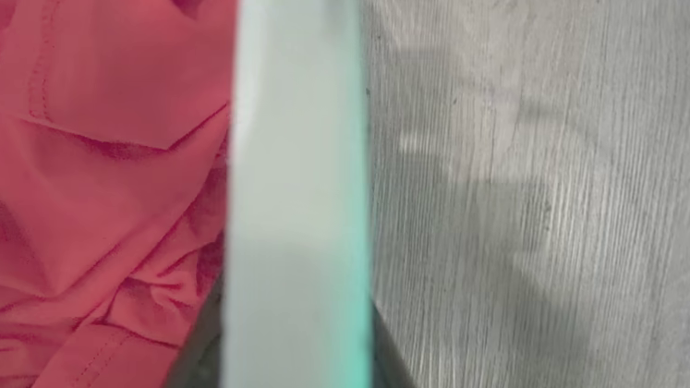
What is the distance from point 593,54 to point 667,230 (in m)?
0.120

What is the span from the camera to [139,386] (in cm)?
14.2

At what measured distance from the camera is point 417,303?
31.6cm

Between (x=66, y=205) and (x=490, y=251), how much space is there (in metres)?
0.258

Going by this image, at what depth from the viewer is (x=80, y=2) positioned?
0.322 ft

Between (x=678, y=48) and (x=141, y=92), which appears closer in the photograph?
(x=141, y=92)

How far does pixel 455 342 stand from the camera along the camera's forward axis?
0.318 meters

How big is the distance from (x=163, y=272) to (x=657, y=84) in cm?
30.8

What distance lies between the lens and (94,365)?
0.463 feet

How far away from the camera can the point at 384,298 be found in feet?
1.035

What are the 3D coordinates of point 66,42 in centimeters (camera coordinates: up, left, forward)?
(3.7, 6.8, 10.0)

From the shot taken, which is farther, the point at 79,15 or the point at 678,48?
the point at 678,48

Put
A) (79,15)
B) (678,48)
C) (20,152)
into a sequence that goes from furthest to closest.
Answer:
(678,48) → (20,152) → (79,15)

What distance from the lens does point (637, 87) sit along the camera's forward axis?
11.78 inches

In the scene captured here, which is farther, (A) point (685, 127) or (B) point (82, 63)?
(A) point (685, 127)

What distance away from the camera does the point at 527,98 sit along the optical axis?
0.300 m

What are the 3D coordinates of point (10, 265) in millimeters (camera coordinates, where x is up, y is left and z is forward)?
(-23, 106, 132)

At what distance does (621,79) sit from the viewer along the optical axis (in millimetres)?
299

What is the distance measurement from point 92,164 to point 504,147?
0.252m

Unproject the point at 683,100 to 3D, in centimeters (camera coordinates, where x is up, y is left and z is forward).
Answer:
(5.8, -20.6, 29.9)

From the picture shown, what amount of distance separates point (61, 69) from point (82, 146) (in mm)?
27

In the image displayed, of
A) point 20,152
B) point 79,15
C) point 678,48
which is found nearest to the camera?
point 79,15

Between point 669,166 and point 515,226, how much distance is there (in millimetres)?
99
